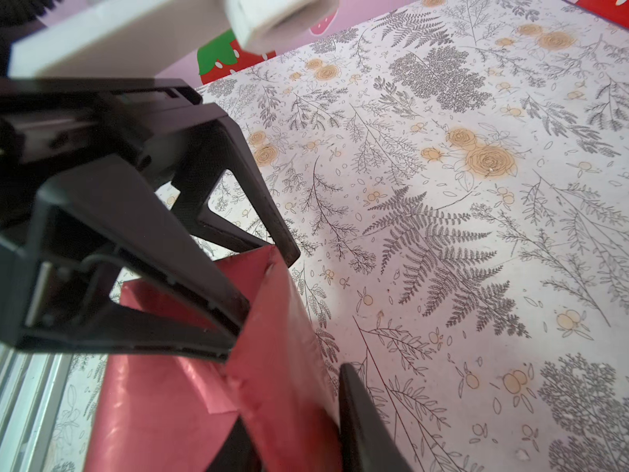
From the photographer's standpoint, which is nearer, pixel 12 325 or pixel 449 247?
pixel 12 325

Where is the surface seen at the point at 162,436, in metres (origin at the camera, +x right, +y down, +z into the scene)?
(-0.053, 0.066, 0.093)

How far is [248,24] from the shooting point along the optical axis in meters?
0.071

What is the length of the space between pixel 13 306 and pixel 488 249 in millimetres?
285

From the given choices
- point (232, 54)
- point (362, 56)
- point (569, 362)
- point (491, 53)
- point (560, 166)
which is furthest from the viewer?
point (232, 54)

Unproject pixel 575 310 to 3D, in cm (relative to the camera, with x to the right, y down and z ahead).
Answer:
(19.2, 5.1, 20.0)

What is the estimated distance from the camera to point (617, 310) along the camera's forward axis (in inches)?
7.66

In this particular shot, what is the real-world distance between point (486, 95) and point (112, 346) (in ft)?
1.363

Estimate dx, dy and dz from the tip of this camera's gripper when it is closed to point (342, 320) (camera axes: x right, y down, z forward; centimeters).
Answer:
(2.7, 2.0, 13.6)

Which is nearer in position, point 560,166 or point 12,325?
point 12,325

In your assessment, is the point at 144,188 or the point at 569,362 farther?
the point at 569,362

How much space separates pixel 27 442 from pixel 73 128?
0.321 m

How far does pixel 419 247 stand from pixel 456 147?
5.05 inches

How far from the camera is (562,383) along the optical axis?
0.182 metres

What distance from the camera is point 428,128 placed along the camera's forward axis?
32.0 cm

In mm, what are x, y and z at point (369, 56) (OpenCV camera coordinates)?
(89, -272, 423)

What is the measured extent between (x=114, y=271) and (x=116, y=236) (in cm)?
3.0

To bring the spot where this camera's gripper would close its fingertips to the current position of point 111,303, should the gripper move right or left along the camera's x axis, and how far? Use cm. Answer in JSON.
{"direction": "left", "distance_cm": 6.9}

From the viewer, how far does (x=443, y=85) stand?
351 millimetres

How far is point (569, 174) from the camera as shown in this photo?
9.95 inches

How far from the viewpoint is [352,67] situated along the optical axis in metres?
0.418

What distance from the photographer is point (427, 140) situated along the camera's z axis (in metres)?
0.311

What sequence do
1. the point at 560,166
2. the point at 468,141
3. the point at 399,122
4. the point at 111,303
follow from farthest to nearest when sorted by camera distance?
the point at 399,122, the point at 468,141, the point at 560,166, the point at 111,303

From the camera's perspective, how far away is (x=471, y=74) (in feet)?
1.147

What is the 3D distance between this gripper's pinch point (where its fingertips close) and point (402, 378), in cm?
13.6

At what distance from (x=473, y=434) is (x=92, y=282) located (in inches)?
8.88

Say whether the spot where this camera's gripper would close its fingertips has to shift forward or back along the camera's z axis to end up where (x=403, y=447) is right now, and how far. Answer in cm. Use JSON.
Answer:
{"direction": "forward", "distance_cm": 8.7}
